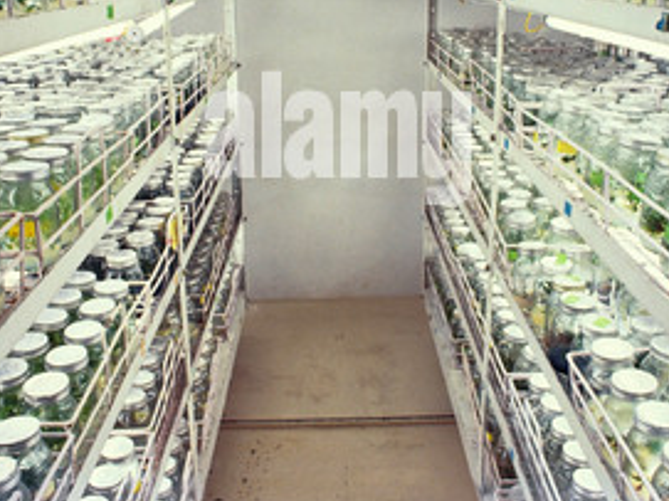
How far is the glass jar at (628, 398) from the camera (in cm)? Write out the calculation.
Endpoints: (653, 375), (614, 424)
Actual span ≈ 9.9 cm
Span in the image = √((653 − 614)² + (424 − 375)²) = 63 px
Focal length ≈ 700 px
Distance from the camera = focal length × actual span / span in the image = 700 × 9.9 / 63 = 110.0 cm
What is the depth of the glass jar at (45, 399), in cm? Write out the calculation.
Endpoints: (20, 396), (74, 396)
Actual span ≈ 8.5 cm
Span in the image = 74 − 20 = 54 px
Distance from the camera = focal length × actual span / span in the image = 700 × 8.5 / 54 = 110.2 cm
